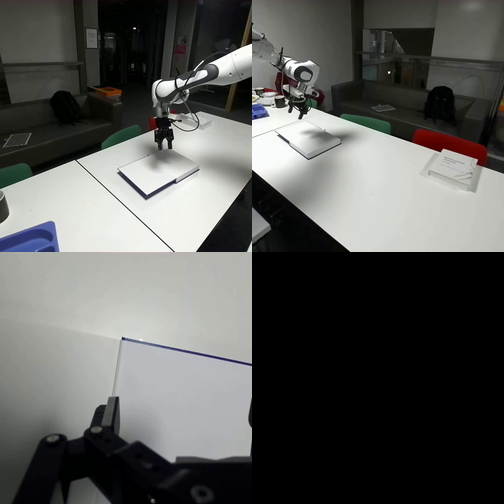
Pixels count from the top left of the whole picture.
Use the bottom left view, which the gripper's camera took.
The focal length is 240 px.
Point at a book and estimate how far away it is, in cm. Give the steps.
Location: (189, 381)
Endpoints: (175, 457), (194, 352)
Size in pixels = sqrt((194 - 175)^2 + (457 - 352)^2) = 107 px
True size ≈ 15.4 cm
Depth = focal length * true size / size in pixels = 240 * 15.4 / 107 = 34.5 cm
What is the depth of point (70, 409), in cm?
29.7
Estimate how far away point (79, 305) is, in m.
0.31
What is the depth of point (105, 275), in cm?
32.3
